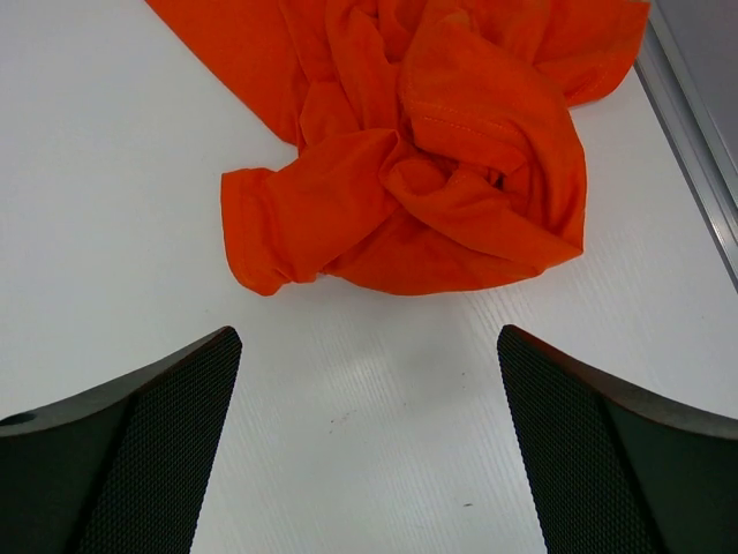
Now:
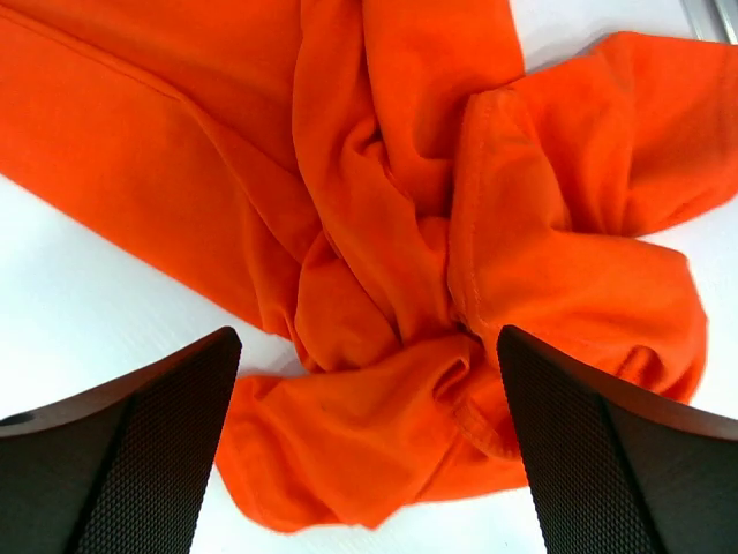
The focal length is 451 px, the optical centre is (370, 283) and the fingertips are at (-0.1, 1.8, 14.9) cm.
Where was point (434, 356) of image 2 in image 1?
[380, 132]
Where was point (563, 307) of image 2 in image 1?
[466, 83]
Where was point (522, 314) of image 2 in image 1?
[438, 87]
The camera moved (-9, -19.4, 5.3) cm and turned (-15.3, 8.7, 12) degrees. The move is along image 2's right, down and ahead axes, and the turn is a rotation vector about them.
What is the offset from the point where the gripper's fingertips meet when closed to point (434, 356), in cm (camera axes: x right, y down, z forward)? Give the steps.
In image 1: (380, 132)
Lens distortion: small
With the camera's turn undone = (380, 132) rotated by (15.3, -8.7, -12) degrees = (257, -13)
Parallax in y = -13 - 356 = -369 px
Pixels from centre = -13 - 283 = -296 px
Depth = (focal length · move down - pixels from centre · move ahead) / parallax = (451 · (-19.4) - (-296) · 5.3) / (-369) = (-8749.4 - (-1568.8)) / (-369) = -7180.6 / (-369) = 19.5 cm
Right of the camera = (x - centre x) · depth / focal length = (434 - 370) · 19.5 / 451 = 2.8 cm
Down from the camera = (y - centre y) · depth / focal length = (356 - 283) · 19.5 / 451 = 3.2 cm
Offset = (right, down, depth) - fingertips = (2.8, 3.2, 19.5) - (-0.1, 1.8, 14.9) = (2.9, 1.4, 4.6) cm
Would closing now pinch that exact spot? no
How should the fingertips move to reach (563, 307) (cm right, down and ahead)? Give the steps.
In image 1: (466, 83)
Lens distortion: small
With the camera's turn undone = (466, 83) rotated by (15.3, -8.7, -12) degrees = (343, -92)
Parallax in y = -92 - 307 = -399 px
Pixels from centre = -92 - 283 = -375 px
Depth = (focal length · move down - pixels from centre · move ahead) / parallax = (451 · (-19.4) - (-375) · 5.3) / (-399) = (-8749.4 - (-1987.5)) / (-399) = -6761.9 / (-399) = 16.9 cm
Right of the camera = (x - centre x) · depth / focal length = (563 - 370) · 16.9 / 451 = 7.2 cm
Down from the camera = (y - centre y) · depth / focal length = (307 - 283) · 16.9 / 451 = 0.9 cm
Offset = (right, down, depth) - fingertips = (7.2, 0.9, 16.9) - (-0.1, 1.8, 14.9) = (7.3, -0.9, 2.0) cm
Would closing now pinch that exact spot? no
